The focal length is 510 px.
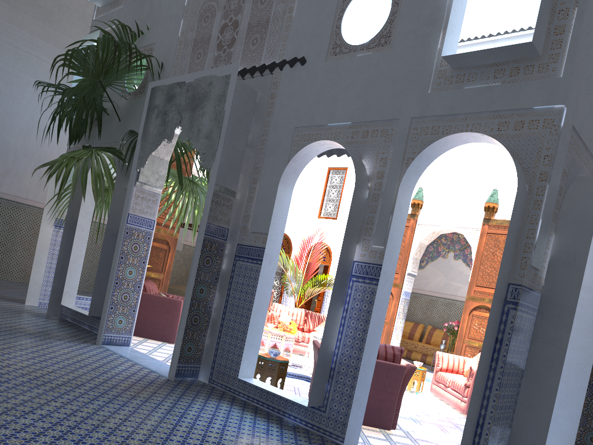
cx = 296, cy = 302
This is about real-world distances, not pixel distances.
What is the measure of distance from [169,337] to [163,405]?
2989 millimetres

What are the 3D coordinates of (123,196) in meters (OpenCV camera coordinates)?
(-1.74, -1.07, 5.09)

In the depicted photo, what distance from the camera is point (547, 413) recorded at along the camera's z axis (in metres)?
2.62

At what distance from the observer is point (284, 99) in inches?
148

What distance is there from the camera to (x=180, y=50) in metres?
4.79

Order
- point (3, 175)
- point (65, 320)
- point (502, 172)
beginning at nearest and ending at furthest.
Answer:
1. point (65, 320)
2. point (502, 172)
3. point (3, 175)

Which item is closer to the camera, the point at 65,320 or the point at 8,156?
the point at 65,320

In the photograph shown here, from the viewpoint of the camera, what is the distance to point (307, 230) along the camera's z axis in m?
9.65

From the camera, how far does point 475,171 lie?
759 cm

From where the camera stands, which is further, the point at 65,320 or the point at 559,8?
the point at 65,320

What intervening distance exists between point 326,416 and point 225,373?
0.99 metres

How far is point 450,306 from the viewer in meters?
10.0

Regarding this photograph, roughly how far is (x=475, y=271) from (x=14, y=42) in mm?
7978

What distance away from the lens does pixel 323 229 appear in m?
8.72

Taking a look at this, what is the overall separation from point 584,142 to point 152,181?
11.2 ft

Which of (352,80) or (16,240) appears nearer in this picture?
(352,80)

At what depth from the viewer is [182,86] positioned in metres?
4.17

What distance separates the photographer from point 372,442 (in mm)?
3591

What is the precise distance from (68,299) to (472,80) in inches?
179

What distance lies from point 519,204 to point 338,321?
1.23 metres

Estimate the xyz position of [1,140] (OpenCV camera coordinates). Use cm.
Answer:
(-473, -260, 812)

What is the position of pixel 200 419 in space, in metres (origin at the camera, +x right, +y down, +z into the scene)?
(-0.56, 0.68, 2.96)

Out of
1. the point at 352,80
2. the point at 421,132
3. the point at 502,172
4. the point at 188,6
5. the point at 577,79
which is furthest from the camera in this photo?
the point at 502,172
